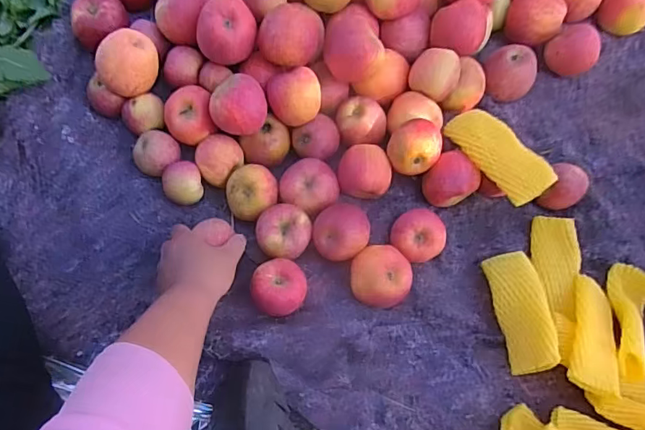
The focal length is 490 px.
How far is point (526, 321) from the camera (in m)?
0.57
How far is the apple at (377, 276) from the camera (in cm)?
62.3
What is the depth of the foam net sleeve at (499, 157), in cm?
61.4
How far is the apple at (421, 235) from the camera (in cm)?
63.9
